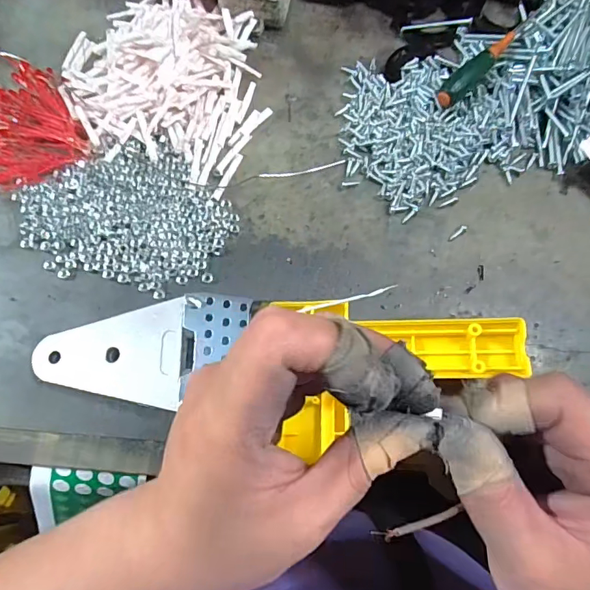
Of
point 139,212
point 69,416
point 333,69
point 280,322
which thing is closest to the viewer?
point 280,322

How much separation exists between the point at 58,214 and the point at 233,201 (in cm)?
11.8

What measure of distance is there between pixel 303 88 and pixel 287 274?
0.15 meters

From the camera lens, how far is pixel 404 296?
0.989ft

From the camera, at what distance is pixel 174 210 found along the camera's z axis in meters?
0.31

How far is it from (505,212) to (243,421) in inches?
10.66

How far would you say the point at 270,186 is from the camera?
32.7 cm

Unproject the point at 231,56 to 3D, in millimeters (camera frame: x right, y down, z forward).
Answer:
(-48, -179, 346)

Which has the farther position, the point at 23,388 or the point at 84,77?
the point at 84,77

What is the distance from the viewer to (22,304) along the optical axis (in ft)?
0.99

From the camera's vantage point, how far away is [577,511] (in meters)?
0.15

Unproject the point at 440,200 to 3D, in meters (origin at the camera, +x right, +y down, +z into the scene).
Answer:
(0.103, -0.066, 0.322)

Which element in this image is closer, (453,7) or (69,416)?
(69,416)

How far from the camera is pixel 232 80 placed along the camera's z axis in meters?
0.34

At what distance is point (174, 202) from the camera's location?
0.31 metres

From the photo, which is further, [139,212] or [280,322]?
[139,212]

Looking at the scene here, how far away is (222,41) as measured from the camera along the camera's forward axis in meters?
0.35

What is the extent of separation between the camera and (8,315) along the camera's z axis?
0.30m

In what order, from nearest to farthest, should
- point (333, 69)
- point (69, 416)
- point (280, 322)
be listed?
point (280, 322) → point (69, 416) → point (333, 69)

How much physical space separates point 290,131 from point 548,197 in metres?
0.19

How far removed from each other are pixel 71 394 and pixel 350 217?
213 mm

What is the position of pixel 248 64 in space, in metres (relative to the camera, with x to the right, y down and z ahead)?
(-0.035, -0.174, 0.349)

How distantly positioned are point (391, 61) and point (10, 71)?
0.28m
